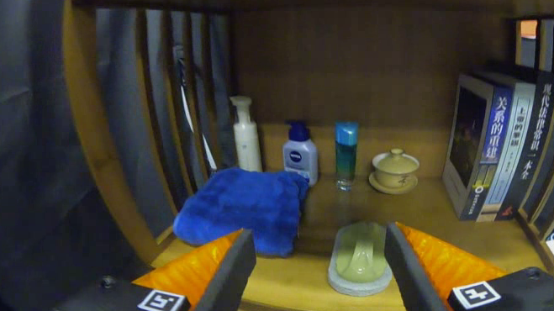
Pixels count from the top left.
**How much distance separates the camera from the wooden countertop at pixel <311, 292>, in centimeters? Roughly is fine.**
Depth: 29 cm.

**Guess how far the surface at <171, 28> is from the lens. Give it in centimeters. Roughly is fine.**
About 33 cm.

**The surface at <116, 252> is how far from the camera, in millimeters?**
Somewhere near 811 mm.

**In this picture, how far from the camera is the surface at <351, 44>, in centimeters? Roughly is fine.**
Around 44 cm.

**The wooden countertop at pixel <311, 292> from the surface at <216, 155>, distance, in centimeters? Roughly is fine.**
Roughly 32 cm.

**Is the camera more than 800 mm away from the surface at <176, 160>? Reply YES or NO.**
NO

